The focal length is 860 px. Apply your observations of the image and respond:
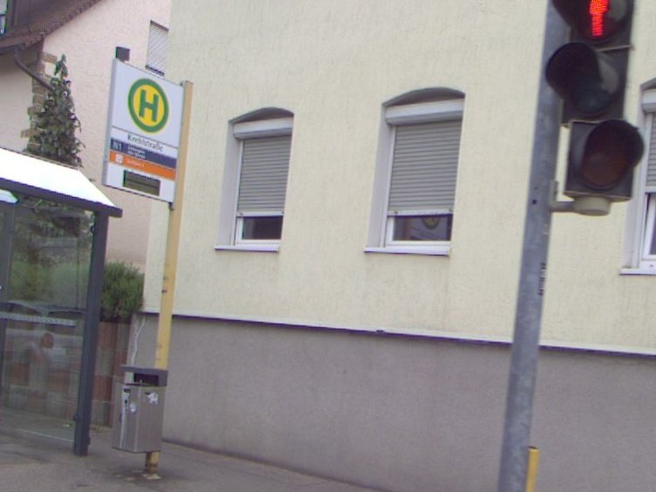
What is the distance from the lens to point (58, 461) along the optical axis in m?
7.94

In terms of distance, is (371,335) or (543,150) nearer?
(543,150)

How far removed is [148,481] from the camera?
7361 mm

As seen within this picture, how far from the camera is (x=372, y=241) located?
8.42 m

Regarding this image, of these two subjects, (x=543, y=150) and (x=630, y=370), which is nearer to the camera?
(x=543, y=150)

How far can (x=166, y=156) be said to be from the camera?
7.82 meters

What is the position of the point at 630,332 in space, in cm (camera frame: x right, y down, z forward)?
(236, 64, 650)

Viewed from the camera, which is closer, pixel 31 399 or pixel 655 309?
pixel 655 309

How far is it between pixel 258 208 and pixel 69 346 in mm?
3372

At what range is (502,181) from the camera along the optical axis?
7.47 m

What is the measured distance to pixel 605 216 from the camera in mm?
3307

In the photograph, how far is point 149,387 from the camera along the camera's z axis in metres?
7.82

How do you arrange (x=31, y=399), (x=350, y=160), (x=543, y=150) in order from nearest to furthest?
(x=543, y=150) < (x=350, y=160) < (x=31, y=399)

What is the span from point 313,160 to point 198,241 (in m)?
1.82

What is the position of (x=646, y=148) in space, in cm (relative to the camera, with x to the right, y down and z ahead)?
(116, -34, 310)

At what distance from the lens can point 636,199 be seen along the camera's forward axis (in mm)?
3181

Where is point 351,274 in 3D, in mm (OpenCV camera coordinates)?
(248, 274, 8453)

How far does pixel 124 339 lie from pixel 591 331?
602cm

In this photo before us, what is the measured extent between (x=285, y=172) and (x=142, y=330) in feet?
8.45

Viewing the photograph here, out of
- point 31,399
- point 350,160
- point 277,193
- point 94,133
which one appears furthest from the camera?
point 94,133

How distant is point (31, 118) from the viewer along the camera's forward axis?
1933 centimetres

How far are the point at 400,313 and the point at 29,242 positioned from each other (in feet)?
39.5

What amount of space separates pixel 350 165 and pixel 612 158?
5470 mm
